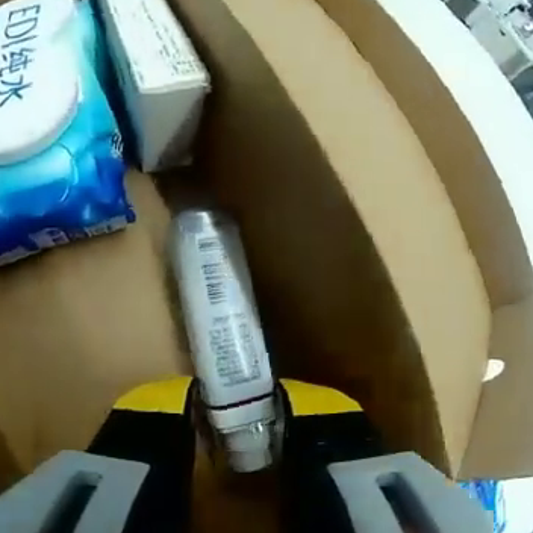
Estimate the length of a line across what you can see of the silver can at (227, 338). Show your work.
Actual size ≈ 2.5 cm
Opposite edges: (189, 348), (263, 330)
Size in the image = √((263 − 189)² + (348 − 330)²) = 76 px
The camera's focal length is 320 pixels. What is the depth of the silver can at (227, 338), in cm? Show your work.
Distance from the camera = focal length × actual size ÷ size in the image = 320 × 2.5 ÷ 76 = 10.5 cm
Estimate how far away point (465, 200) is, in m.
0.161
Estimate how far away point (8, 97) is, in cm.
8.9
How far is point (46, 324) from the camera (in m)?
0.123
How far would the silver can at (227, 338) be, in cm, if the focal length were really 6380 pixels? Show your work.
Distance from the camera = focal length × actual size ÷ size in the image = 6380 × 2.5 ÷ 76 = 209.9 cm
